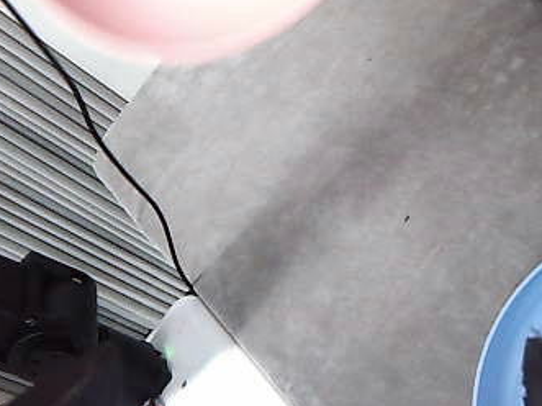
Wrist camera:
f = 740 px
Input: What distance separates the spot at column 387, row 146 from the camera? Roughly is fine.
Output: Somewhere near 57 centimetres.
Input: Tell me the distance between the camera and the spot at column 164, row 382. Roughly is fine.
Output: Maybe 61 centimetres.
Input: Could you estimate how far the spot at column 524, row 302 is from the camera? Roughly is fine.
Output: It's 39 centimetres away.
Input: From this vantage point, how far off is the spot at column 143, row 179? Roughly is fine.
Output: It's roughly 80 centimetres from the lens.
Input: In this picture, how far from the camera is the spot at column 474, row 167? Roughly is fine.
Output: Looks like 50 centimetres.
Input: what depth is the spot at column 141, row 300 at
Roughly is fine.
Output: Depth: 188 centimetres.
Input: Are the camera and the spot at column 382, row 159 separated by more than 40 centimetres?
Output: yes
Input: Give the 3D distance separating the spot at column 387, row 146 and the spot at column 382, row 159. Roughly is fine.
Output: Just about 1 centimetre.
